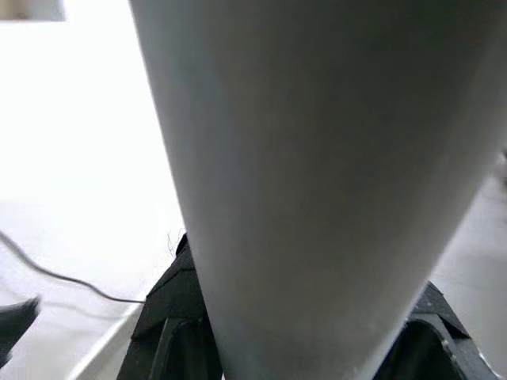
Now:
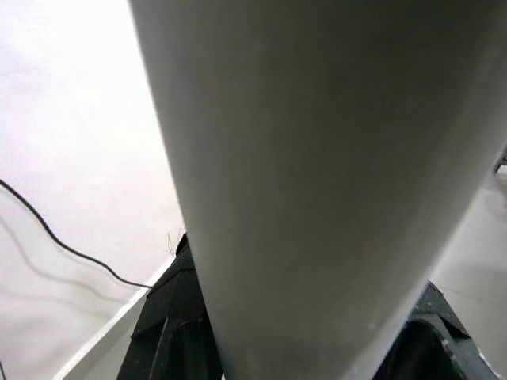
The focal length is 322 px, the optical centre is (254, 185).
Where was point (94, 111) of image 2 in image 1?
[63, 137]
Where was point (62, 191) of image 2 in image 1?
[37, 216]
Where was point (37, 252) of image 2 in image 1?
[16, 275]
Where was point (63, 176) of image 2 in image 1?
[37, 201]
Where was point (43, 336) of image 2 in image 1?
[30, 357]
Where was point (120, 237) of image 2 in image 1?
[103, 255]
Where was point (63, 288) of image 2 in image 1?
[48, 309]
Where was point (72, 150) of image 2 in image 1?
[44, 176]
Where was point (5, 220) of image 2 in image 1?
out of view
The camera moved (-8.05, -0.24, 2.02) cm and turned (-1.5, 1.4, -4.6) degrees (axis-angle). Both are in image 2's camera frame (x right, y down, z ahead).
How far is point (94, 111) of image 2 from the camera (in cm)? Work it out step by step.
Match in image 1: (63, 137)
Lens distortion: small
With the camera's turn undone = (63, 137) rotated by (1.5, -1.4, 4.6) degrees = (56, 112)
Shift in x = 56 - 94 = -38 px
Pixels from centre = 56 - 254 = -198 px
Depth = (focal length × move right - pixels from centre × move ahead) / shift = (322 × (-8.05) - (-198) × 2.02) / (-38) = (-2592.1 - (-399.96)) / (-38) = -2192.14 / (-38) = 57.7 cm
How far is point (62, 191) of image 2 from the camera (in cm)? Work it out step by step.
Match in image 1: (37, 216)
Lens distortion: small
With the camera's turn undone = (37, 216) rotated by (1.5, -1.4, 4.6) degrees = (24, 190)
Shift in x = 24 - 62 = -38 px
Pixels from centre = 24 - 254 = -230 px
Depth = (focal length × move right - pixels from centre × move ahead) / shift = (322 × (-8.05) - (-230) × 2.02) / (-38) = (-2592.1 - (-464.6)) / (-38) = -2127.5 / (-38) = 56.0 cm
